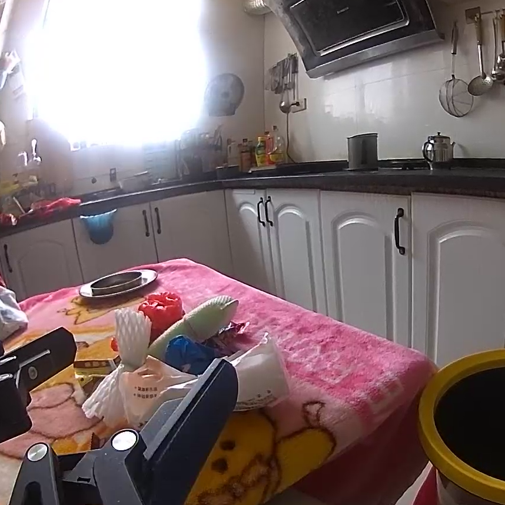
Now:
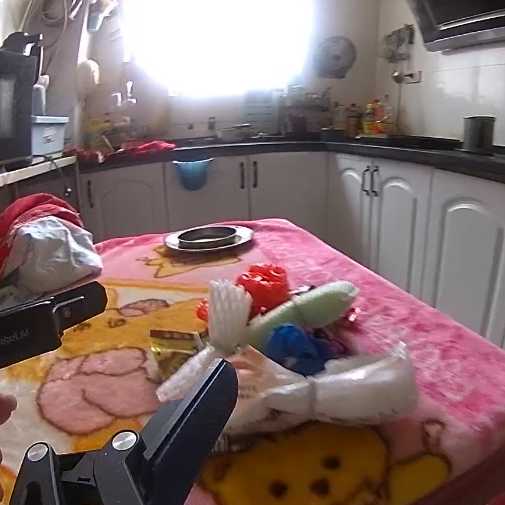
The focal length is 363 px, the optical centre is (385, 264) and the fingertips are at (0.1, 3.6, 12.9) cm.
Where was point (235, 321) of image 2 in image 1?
[139, 341]
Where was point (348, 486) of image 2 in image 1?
[243, 462]
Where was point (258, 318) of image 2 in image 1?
[158, 337]
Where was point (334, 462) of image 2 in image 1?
[230, 444]
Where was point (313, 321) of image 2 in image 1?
[202, 332]
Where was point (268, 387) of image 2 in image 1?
[166, 386]
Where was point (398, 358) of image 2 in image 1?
[262, 344]
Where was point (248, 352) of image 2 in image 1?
[148, 361]
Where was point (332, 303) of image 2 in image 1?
[213, 313]
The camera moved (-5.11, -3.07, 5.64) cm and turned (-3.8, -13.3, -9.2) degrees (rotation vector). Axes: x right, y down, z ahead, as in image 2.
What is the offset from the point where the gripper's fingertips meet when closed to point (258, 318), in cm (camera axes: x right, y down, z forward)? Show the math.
In image 1: (158, 337)
Lens distortion: too large to triangulate
Depth: about 32.7 cm
Right of the camera: about -12.1 cm
Down from the camera: about 5.1 cm
Offset = (right, down, depth) - fingertips = (-12.1, 5.1, 32.7) - (0.1, 3.6, 12.9) = (-12.2, 1.5, 19.8) cm
Between the fingers? no
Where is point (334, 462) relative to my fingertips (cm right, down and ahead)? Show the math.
In image 1: (230, 444)
Lens distortion: large, but it mostly cancels out here
With the camera's turn undone = (230, 444) rotated by (3.8, 13.3, 9.2) degrees = (303, 385)
Disparity in y = 385 - 462 = -77 px
Pixels from centre = 385 - 264 = 121 px
Depth = (focal length * move down - pixels from centre * move ahead) / disparity = (363 * (-3.07) - 121 * 5.64) / (-77) = (-1114.41 - 682.44) / (-77) = -1796.85 / (-77) = 23.3 cm
Right of the camera: about -3.7 cm
Down from the camera: about 14.4 cm
Offset = (right, down, depth) - fingertips = (-3.7, 14.4, 23.3) - (0.1, 3.6, 12.9) = (-3.8, 10.8, 10.4) cm
Between the fingers? no
